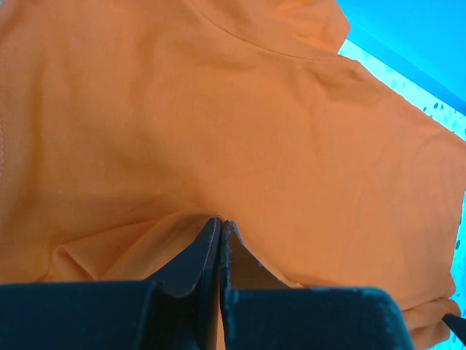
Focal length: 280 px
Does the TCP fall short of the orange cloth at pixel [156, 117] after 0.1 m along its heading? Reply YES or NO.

NO

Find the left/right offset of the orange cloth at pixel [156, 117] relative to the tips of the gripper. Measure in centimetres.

left 4.8

